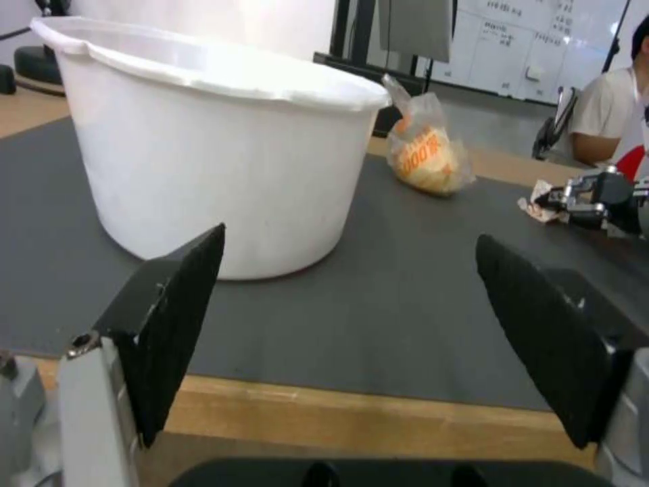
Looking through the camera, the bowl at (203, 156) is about 16 cm away.
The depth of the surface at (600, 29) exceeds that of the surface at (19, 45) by 198 cm.
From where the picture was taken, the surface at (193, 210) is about 17 cm away.
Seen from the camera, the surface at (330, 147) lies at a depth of 18 cm.
